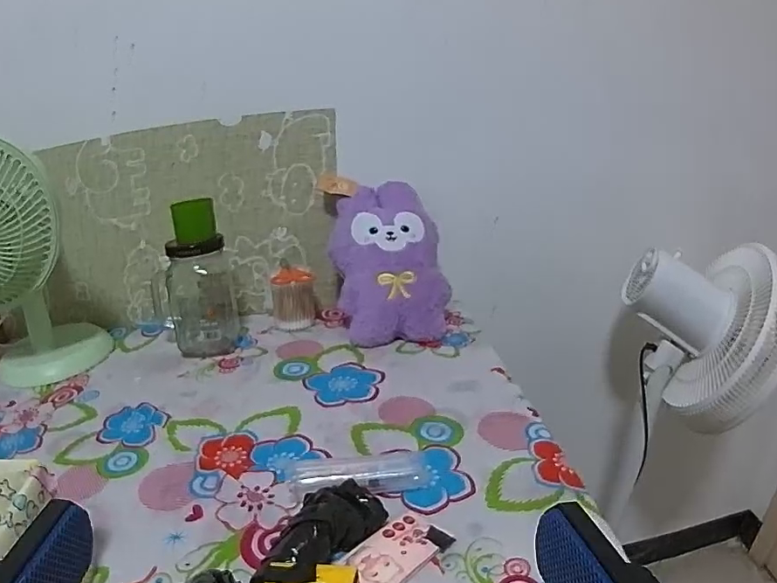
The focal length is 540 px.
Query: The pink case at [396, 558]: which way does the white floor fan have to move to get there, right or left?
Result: Left
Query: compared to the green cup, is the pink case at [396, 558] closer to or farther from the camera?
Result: Closer
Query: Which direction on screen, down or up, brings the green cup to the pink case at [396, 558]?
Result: Down
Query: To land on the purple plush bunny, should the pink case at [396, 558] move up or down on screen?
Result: Up
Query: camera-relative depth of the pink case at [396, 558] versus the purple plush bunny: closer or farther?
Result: Closer
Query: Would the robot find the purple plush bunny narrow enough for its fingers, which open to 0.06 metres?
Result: No
